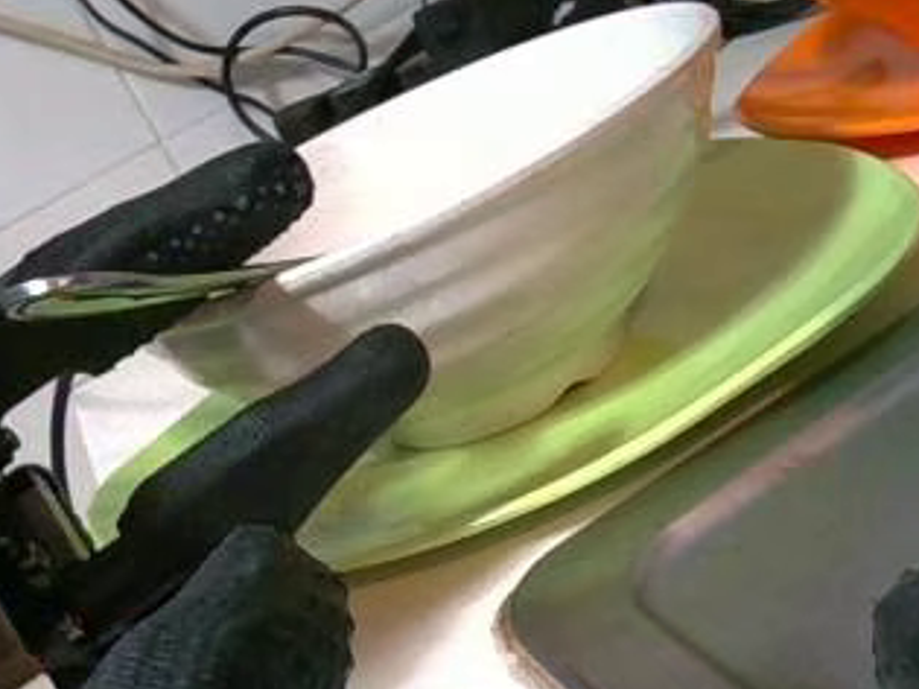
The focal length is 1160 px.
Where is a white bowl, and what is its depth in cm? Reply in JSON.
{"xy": [491, 214], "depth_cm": 20.8}
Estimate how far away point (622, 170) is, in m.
0.217
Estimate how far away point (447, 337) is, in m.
0.229
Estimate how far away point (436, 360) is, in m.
0.234
